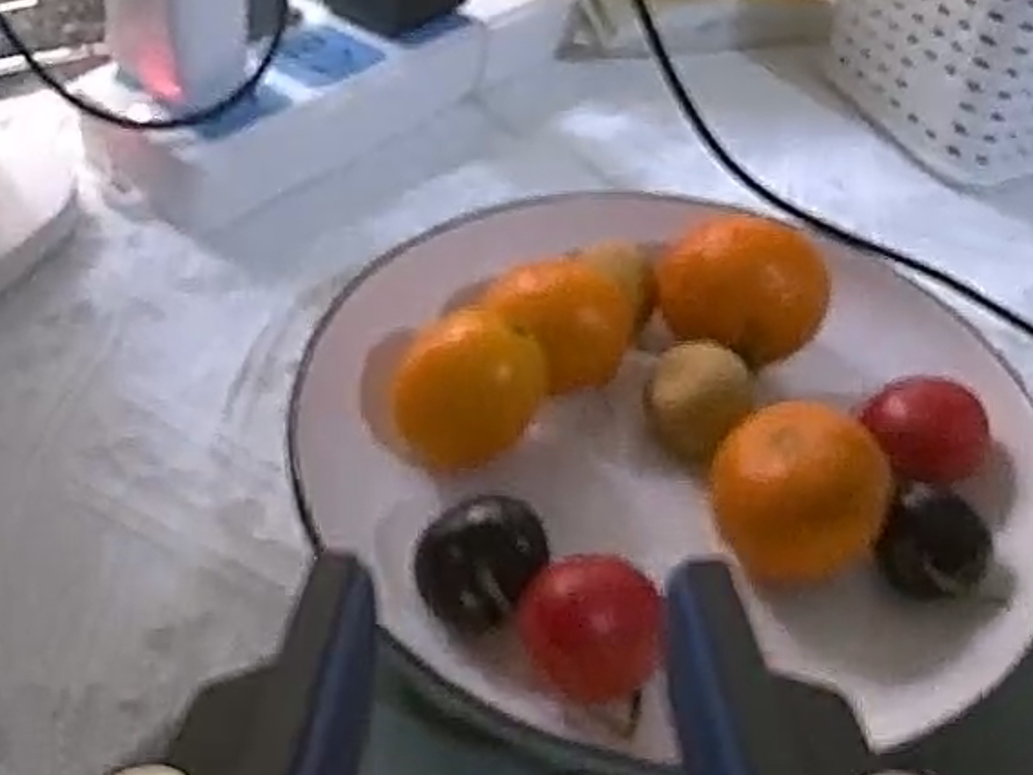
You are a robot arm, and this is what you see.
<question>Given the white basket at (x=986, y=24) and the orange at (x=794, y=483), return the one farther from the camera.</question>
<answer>white basket</answer>
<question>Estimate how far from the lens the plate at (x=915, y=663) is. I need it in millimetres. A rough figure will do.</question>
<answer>216</answer>
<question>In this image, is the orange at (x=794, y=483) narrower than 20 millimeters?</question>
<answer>No</answer>
